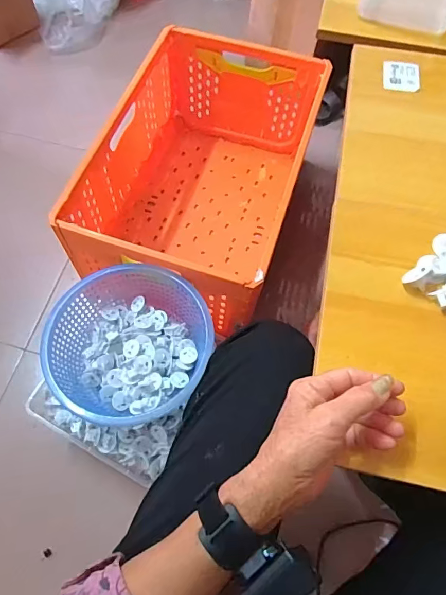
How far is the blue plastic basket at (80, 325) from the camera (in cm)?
71.7
